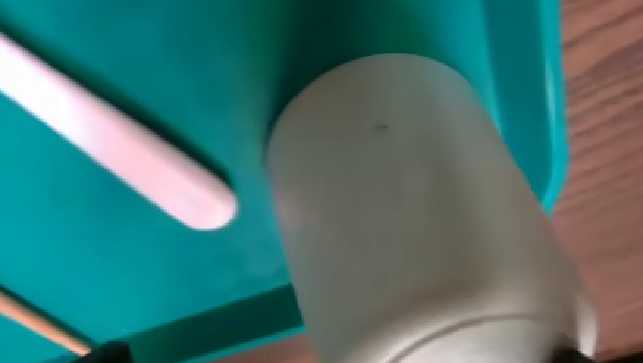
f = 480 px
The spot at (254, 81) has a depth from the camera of 14.3 centimetres.
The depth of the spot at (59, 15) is 13.0 centimetres.
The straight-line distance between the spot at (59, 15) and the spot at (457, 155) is 10.9 centimetres.
